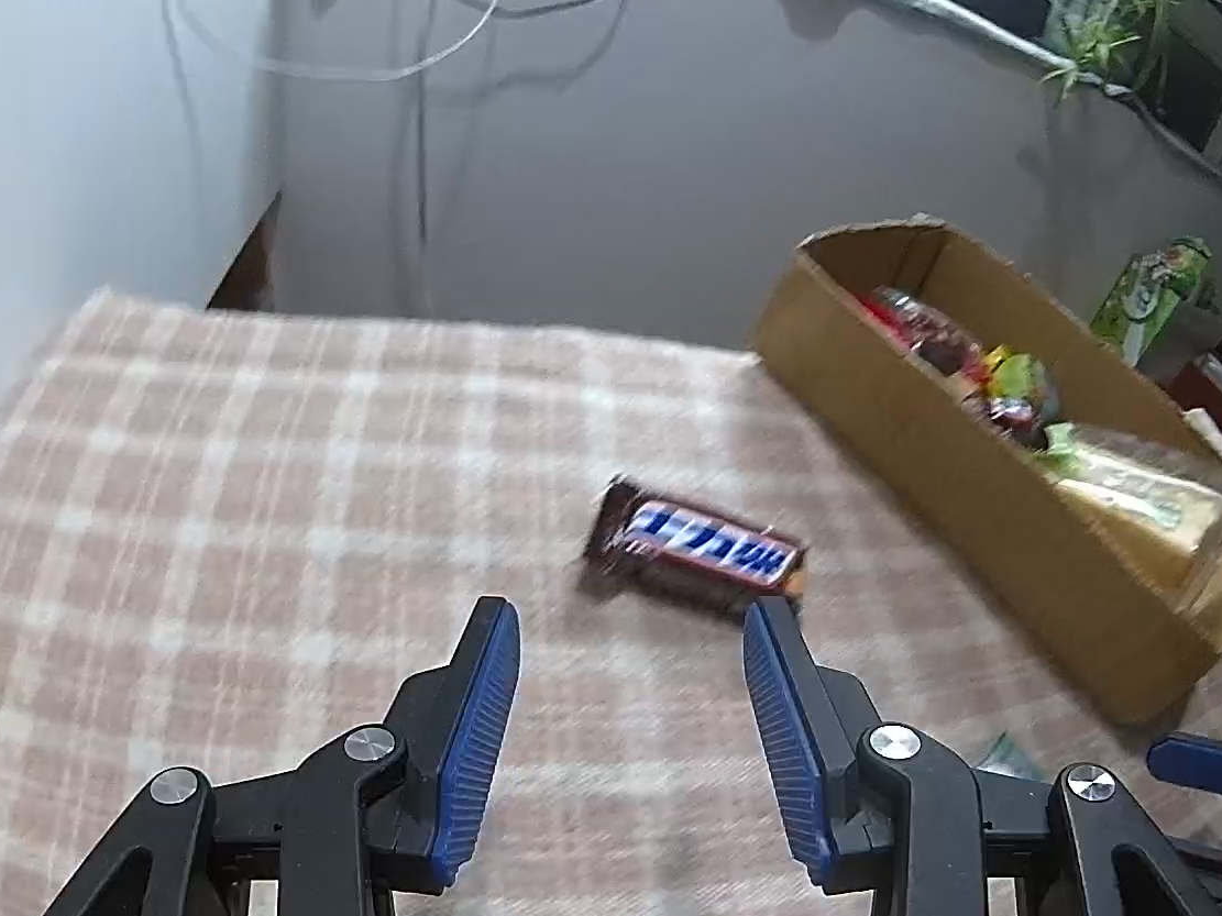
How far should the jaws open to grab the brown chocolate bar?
3.0 cm.
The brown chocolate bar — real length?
7.0 cm.
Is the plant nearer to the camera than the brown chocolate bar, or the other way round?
The brown chocolate bar.
